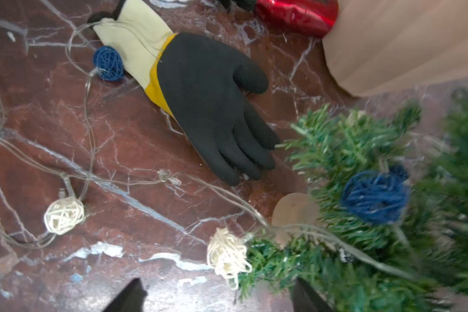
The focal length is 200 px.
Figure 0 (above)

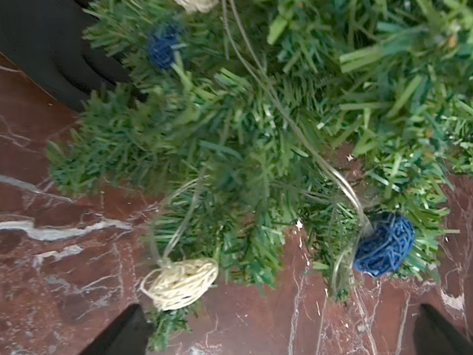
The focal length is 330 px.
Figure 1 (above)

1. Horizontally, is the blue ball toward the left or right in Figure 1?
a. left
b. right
b
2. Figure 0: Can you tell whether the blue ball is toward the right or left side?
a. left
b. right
a
